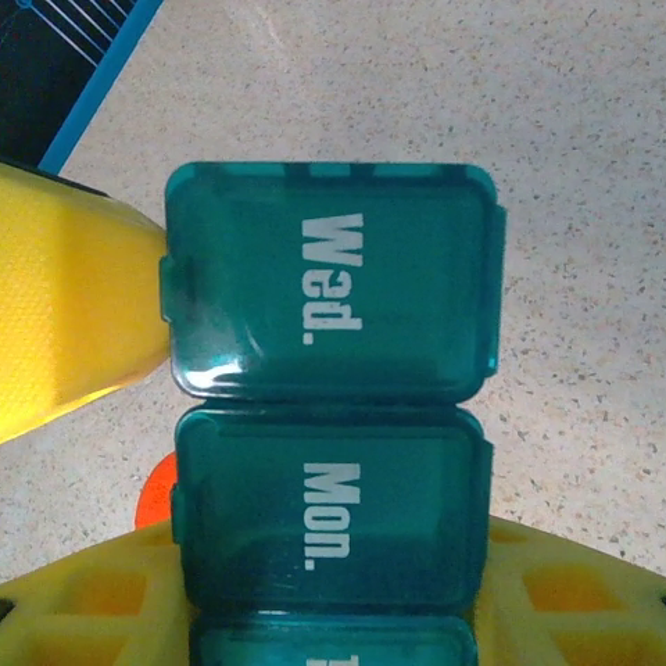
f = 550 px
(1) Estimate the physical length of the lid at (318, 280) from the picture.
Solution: 4.2 cm
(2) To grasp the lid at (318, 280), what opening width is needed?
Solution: 2.9 cm
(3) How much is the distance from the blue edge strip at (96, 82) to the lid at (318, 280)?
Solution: 69.6 cm
